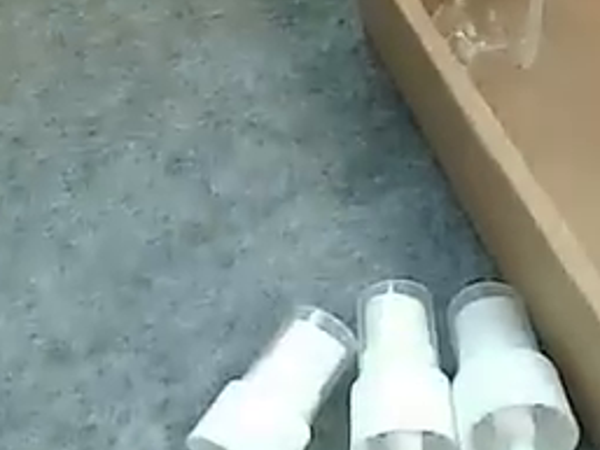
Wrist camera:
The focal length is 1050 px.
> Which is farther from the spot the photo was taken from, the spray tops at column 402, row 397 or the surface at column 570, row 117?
The surface at column 570, row 117
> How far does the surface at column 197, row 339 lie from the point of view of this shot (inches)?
10.2 in
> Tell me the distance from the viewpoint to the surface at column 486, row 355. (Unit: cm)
22.6 cm
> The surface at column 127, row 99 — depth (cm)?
31.3 cm
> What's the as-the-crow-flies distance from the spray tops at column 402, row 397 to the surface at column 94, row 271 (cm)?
9.7 cm
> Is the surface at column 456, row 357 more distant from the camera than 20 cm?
Yep
